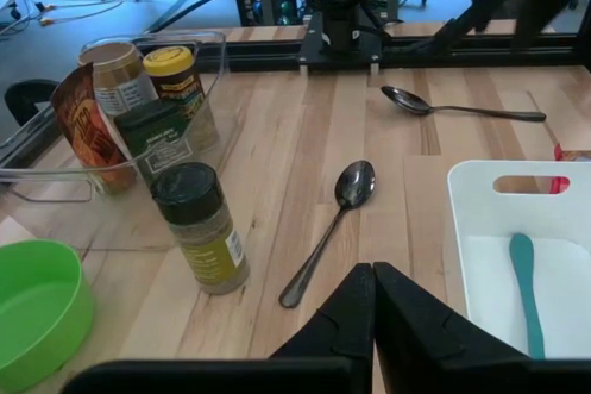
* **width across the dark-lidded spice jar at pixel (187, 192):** 4.0 centimetres
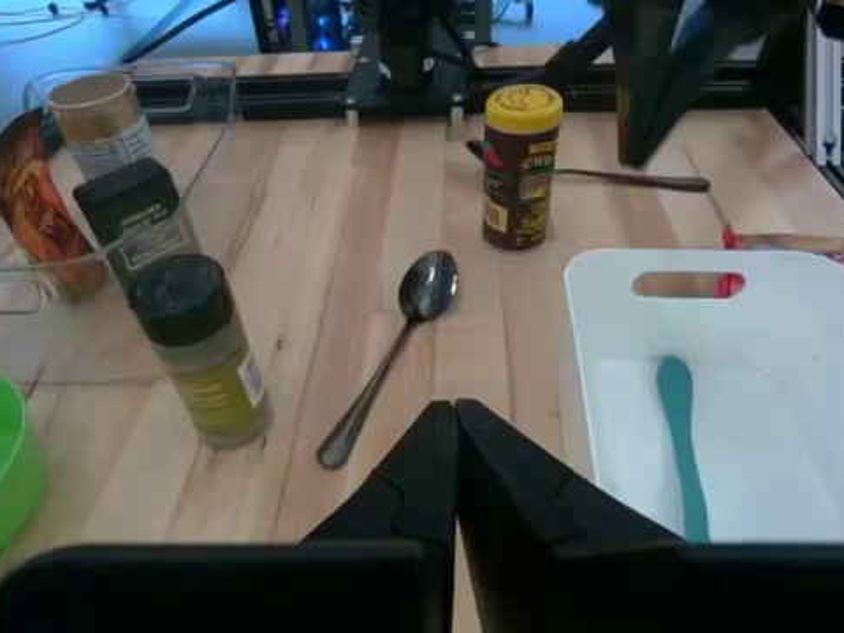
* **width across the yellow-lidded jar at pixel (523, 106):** 4.6 centimetres
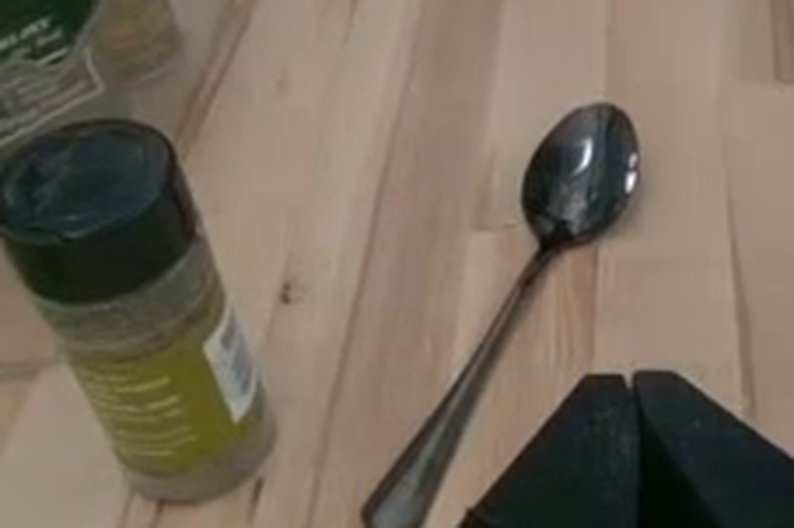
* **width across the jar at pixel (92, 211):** 4.0 centimetres
